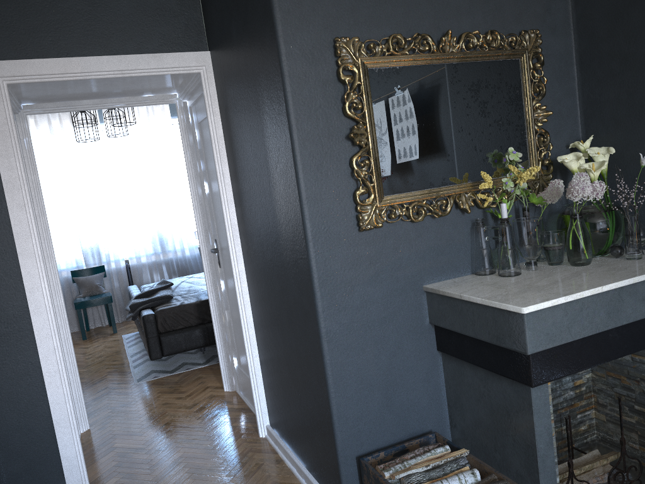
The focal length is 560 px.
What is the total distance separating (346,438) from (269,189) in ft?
3.74

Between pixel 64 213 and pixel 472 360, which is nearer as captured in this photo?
pixel 472 360

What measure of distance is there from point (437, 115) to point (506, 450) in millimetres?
1397

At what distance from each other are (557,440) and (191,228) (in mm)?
5845

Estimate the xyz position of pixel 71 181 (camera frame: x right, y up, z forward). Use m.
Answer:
(-3.15, 0.87, 7.01)

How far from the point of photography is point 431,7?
2369 mm

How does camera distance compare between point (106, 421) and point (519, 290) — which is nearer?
point (519, 290)

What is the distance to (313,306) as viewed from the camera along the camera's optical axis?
228cm

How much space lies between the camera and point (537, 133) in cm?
259

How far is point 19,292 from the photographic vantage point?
2.85m

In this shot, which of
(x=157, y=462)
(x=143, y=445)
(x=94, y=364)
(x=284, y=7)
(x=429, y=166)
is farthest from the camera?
(x=94, y=364)

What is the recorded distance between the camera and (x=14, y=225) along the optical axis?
279 centimetres

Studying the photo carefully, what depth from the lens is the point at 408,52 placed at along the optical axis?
7.54 feet

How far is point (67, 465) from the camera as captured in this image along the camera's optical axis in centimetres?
296

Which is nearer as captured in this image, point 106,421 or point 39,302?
point 39,302

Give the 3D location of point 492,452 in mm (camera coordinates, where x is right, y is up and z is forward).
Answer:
(693, -821, 2280)

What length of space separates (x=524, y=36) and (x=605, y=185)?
31.2 inches

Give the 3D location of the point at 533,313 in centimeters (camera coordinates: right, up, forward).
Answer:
(72, -21, 191)

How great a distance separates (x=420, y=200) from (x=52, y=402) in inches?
84.7

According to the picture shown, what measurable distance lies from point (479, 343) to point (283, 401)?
1.22 metres

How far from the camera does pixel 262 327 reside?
3.11 meters

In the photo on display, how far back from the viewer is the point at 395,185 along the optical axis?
7.66 feet

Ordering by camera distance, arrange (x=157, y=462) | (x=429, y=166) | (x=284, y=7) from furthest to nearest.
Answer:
(x=157, y=462), (x=429, y=166), (x=284, y=7)
